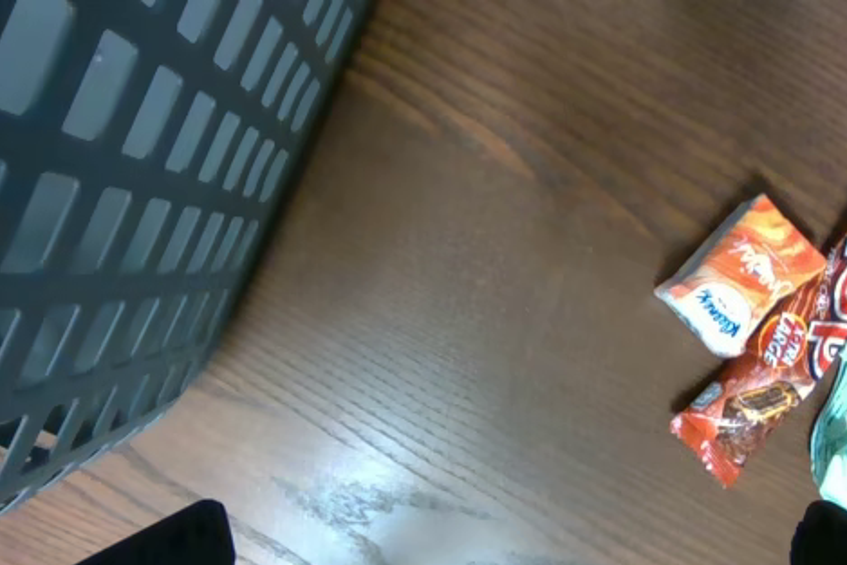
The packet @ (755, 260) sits 30 centimetres from the camera.
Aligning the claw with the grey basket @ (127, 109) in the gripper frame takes 10 centimetres to the left and 6 centimetres up.
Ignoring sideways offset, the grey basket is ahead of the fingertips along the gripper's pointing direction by 9 centimetres.
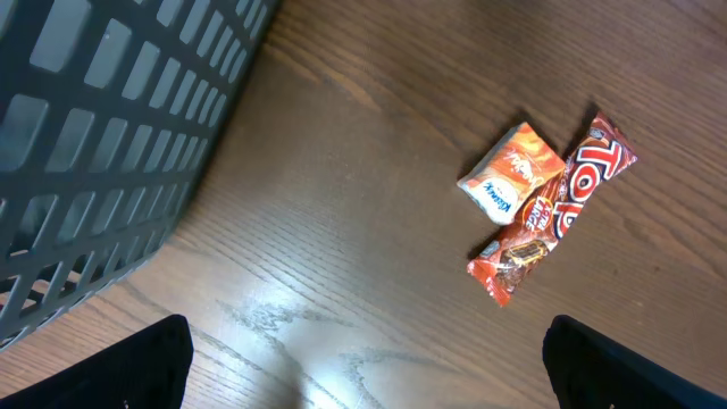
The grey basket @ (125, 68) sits 15 centimetres from the camera.
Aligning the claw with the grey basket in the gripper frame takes 10 centimetres to the left and 6 centimetres up.
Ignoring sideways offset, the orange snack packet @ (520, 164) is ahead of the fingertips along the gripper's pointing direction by 21 centimetres.
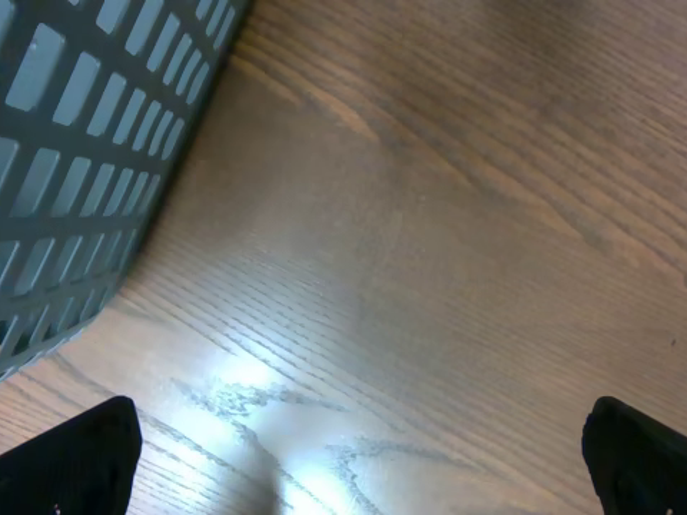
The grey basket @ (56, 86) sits 15 centimetres from the camera.
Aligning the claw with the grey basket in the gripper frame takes 10 centimetres to the left and 6 centimetres up.
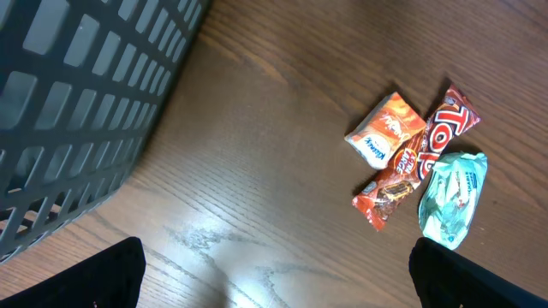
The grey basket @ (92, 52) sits 15 centimetres from the camera.
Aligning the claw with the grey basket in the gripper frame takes 10 centimetres to the left and 6 centimetres up.
